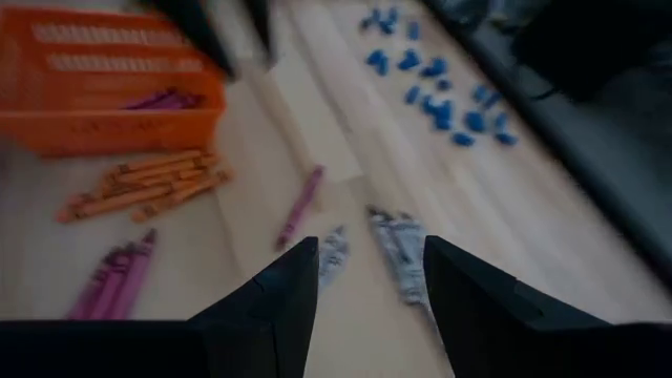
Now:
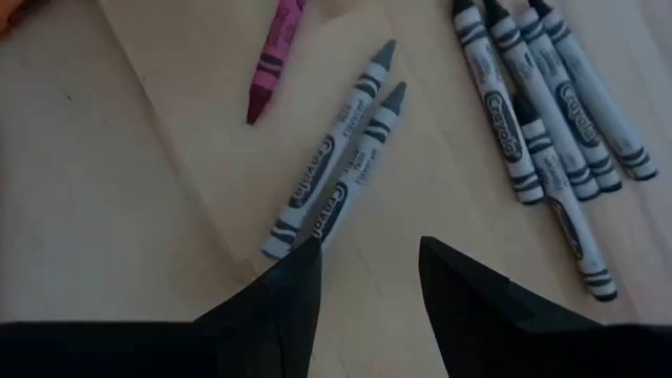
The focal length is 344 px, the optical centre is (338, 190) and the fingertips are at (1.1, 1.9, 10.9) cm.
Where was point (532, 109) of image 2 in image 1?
[409, 259]
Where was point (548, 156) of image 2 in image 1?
[418, 280]
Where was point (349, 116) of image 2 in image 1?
[321, 253]
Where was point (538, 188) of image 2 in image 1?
[415, 295]
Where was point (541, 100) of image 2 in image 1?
[412, 254]
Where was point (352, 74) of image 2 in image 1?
[324, 236]
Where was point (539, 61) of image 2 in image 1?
[409, 238]
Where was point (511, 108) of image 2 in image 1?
[400, 257]
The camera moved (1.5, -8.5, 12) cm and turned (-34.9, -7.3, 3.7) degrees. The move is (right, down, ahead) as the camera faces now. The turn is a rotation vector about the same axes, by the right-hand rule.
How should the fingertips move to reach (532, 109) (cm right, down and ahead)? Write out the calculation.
Same point in image 1: (409, 259)
Lens distortion: small
With the camera's turn undone = (409, 259) rotated by (34.9, 7.3, -3.7) degrees = (462, 31)
Disparity in y = 31 - 109 = -78 px
Pixels from centre = 31 - 190 = -159 px
Depth = (focal length * move down - pixels from centre * move ahead) / disparity = (344 * (-8.5) - (-159) * 12) / (-78) = (-2924 - (-1908)) / (-78) = -1016 / (-78) = 13.0 cm
Right of the camera = (x - centre x) * depth / focal length = (532 - 338) * 13.0 / 344 = 7.3 cm
Down from the camera = (y - centre y) * depth / focal length = (109 - 190) * 13.0 / 344 = -3.1 cm
From the fingertips = (right, down, depth) - fingertips = (7.3, -3.1, 13.0) - (1.1, 1.9, 10.9) = (6.2, -5.0, 2.1) cm
Between the fingers? no
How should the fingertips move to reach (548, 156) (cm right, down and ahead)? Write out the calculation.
Same point in image 1: (418, 280)
Lens distortion: small
With the camera's turn undone = (418, 280) rotated by (34.9, 7.3, -3.7) degrees = (470, 55)
Disparity in y = 55 - 156 = -101 px
Pixels from centre = 55 - 190 = -135 px
Depth = (focal length * move down - pixels from centre * move ahead) / disparity = (344 * (-8.5) - (-135) * 12) / (-101) = (-2924 - (-1620)) / (-101) = -1304 / (-101) = 12.9 cm
Right of the camera = (x - centre x) * depth / focal length = (548 - 338) * 12.9 / 344 = 7.9 cm
Down from the camera = (y - centre y) * depth / focal length = (156 - 190) * 12.9 / 344 = -1.3 cm
From the fingertips = (right, down, depth) - fingertips = (7.9, -1.3, 12.9) - (1.1, 1.9, 10.9) = (6.8, -3.2, 2.0) cm
Between the fingers? no
